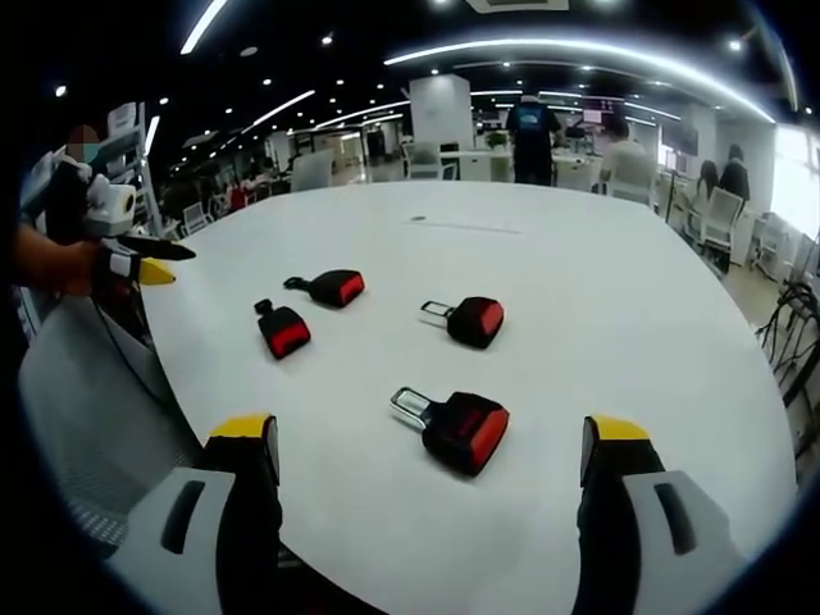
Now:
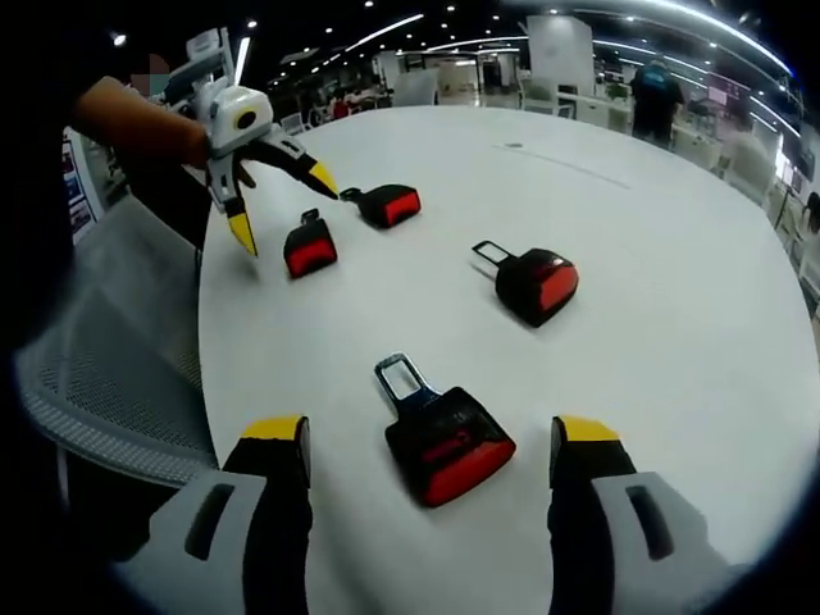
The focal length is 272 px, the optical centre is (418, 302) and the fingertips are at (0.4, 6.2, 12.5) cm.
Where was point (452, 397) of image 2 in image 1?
[457, 397]
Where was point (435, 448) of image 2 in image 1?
[463, 425]
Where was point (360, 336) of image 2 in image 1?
[361, 388]
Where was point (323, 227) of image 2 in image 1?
[291, 312]
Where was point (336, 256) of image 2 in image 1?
[310, 335]
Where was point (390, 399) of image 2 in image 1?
[412, 417]
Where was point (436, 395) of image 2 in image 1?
[442, 403]
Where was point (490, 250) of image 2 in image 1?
[434, 307]
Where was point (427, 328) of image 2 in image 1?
[410, 369]
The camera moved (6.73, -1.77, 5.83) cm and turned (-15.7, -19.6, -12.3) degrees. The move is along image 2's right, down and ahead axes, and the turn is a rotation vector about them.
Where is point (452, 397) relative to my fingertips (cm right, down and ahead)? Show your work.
In image 1: (457, 397)
Lens distortion: small
Without the rotation = (457, 397) rotated by (15.7, 19.6, 12.3) degrees = (540, 341)
Disparity in x = 540 - 452 = 88 px
Pixels from centre = 540 - 418 = 122 px
Depth = (focal length * move right - pixels from centre * move ahead) / disparity = (272 * 6.73 - 122 * 5.83) / 88 = (1830.56 - 711.26) / 88 = 1119.3 / 88 = 12.7 cm
Right of the camera ≈ 1.7 cm
Down from the camera ≈ 4.7 cm
Offset = (right, down, depth) - fingertips = (1.7, 4.7, 12.7) - (0.4, 6.2, 12.5) = (1.3, -1.5, 0.2) cm
Between the fingers? maybe
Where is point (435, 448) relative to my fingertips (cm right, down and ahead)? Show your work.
In image 1: (463, 425)
Lens distortion: small
Without the rotation = (463, 425) rotated by (15.7, 19.6, 12.3) degrees = (538, 368)
Disparity in x = 538 - 435 = 103 px
Pixels from centre = 538 - 418 = 120 px
Depth = (focal length * move right - pixels from centre * move ahead) / disparity = (272 * 6.73 - 120 * 5.83) / 103 = (1830.56 - 699.6) / 103 = 1130.96 / 103 = 11.0 cm
Right of the camera ≈ 0.7 cm
Down from the camera ≈ 6.6 cm
Offset = (right, down, depth) - fingertips = (0.7, 6.6, 11.0) - (0.4, 6.2, 12.5) = (0.3, 0.4, -1.5) cm
Between the fingers? yes
